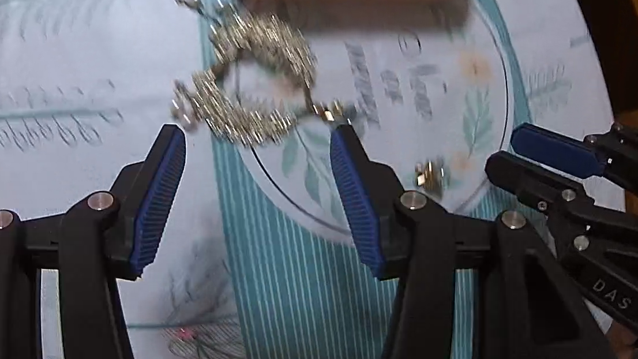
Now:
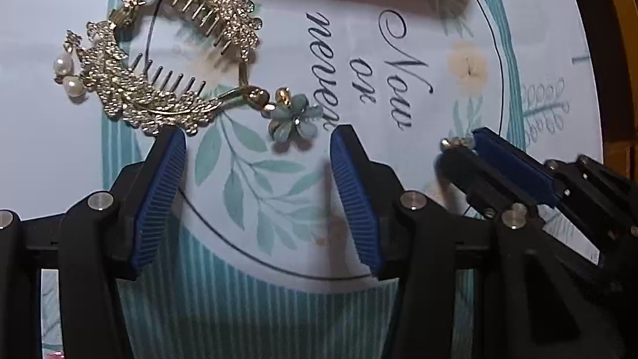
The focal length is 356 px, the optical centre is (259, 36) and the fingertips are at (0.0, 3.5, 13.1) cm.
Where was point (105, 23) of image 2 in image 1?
[205, 72]
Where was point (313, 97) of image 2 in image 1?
[358, 104]
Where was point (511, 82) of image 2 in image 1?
[513, 71]
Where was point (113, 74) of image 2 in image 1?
[217, 107]
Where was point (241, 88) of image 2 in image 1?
[307, 105]
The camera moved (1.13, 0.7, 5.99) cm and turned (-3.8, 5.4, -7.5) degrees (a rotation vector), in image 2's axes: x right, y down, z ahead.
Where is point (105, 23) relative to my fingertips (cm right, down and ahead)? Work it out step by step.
Same point in image 1: (205, 72)
Lens distortion: too large to triangulate
Depth ≈ 13.1 cm
Right of the camera ≈ -6.1 cm
Down from the camera ≈ -0.5 cm
Offset = (right, down, depth) − fingertips = (-6.1, -0.5, 13.1) − (0.0, 3.5, 13.1) = (-6.1, -4.0, 0.0) cm
If I closed now, would that point be between the fingertips? no
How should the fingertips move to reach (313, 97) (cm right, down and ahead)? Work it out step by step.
Same point in image 1: (358, 104)
Lens distortion: small
With the camera's turn undone = (358, 104) rotated by (3.8, -5.4, 7.5) degrees = (314, 88)
Shift in y = 88 − 97 = -9 px, too small to triangulate
Depth ≈ 14.8 cm
Right of the camera = (x − centre x) × depth / focal length = (313 − 259) × 14.8 / 356 = 2.2 cm
Down from the camera = (y − centre y) × depth / focal length = (97 − 36) × 14.8 / 356 = 2.5 cm
Offset = (right, down, depth) − fingertips = (2.2, 2.5, 14.8) − (0.0, 3.5, 13.1) = (2.2, -1.0, 1.7) cm
If I closed now, would that point be between the fingertips? no
